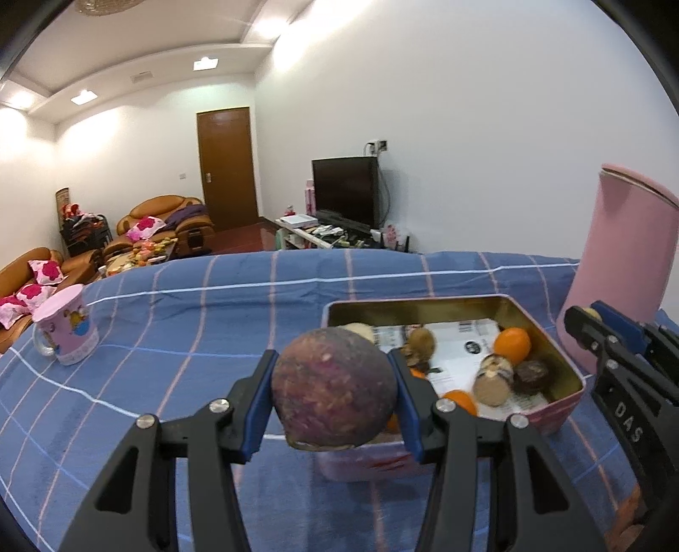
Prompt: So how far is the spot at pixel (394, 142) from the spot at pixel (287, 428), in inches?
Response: Approximately 63.3 inches.

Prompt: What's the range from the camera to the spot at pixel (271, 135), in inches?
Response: Approximately 119.4 inches.

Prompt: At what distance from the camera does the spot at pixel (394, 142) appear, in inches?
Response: Approximately 52.6 inches.

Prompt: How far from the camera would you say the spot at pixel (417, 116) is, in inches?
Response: Approximately 44.2 inches.

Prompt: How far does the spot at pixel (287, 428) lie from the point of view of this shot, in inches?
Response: Approximately 3.2 inches.

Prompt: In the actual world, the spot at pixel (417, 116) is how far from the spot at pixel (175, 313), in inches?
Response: Approximately 56.7 inches.

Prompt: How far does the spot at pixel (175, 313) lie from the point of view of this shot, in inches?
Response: Approximately 11.4 inches.

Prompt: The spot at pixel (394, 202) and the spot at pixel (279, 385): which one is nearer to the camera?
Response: The spot at pixel (279, 385).

